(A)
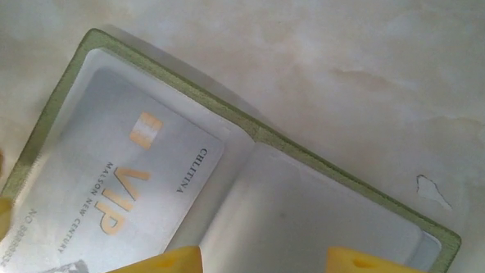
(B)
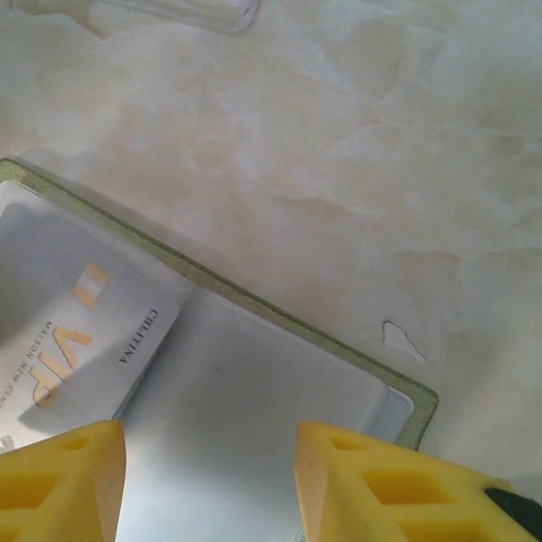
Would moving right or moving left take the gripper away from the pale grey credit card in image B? right
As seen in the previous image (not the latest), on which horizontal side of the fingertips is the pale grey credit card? left
